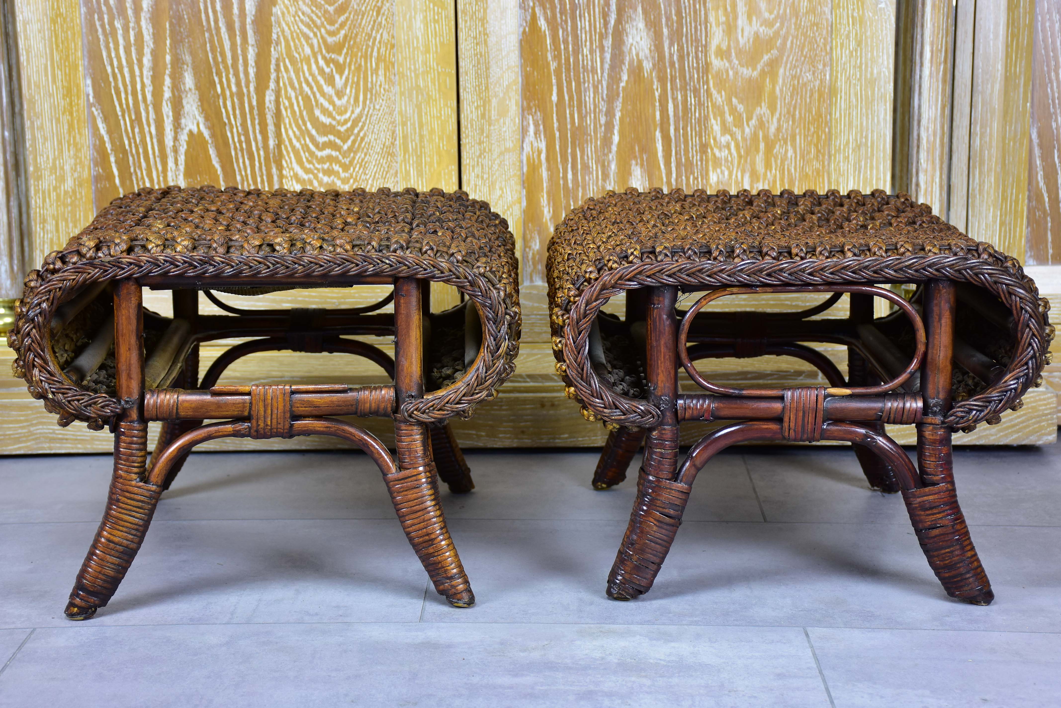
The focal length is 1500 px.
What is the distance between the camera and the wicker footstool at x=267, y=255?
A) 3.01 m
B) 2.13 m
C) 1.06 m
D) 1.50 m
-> D
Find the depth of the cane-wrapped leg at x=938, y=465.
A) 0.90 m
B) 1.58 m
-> B
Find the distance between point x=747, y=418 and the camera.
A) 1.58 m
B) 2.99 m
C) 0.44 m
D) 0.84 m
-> A
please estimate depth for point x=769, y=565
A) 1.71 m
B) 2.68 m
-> A
